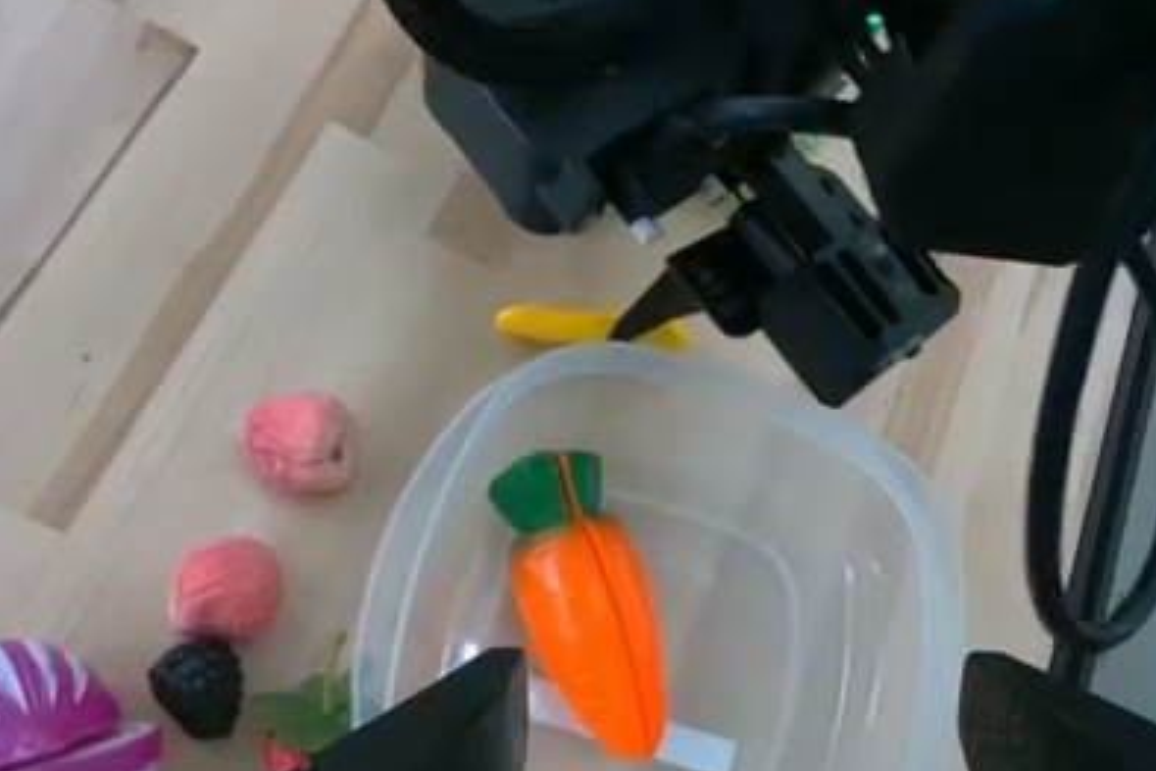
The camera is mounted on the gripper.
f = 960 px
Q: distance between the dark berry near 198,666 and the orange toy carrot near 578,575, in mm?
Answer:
103 millimetres
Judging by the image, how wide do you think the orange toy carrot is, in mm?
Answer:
36 millimetres
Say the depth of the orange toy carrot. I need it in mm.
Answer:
267 millimetres
